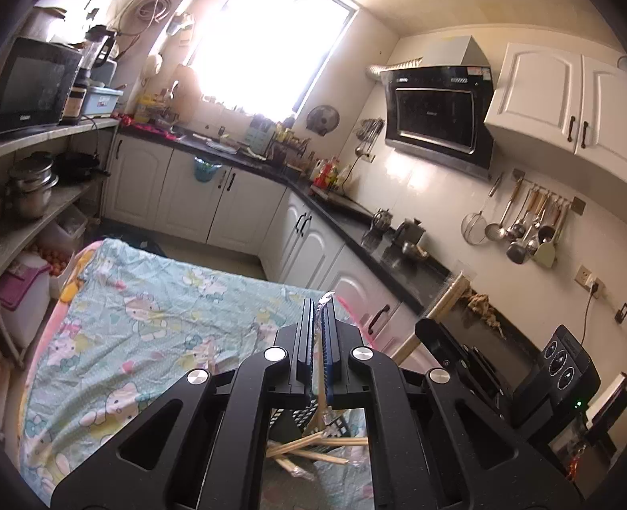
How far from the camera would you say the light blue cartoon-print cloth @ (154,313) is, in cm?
Close to 41.0 cm.
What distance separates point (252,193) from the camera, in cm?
It's roughly 159.7 cm from the lens.
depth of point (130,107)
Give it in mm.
Estimated at 1188 mm.
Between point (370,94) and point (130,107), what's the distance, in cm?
roughly 215.2 cm
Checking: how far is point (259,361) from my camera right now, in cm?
It's roughly 7.3 cm from the lens.
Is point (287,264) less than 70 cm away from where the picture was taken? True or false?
false
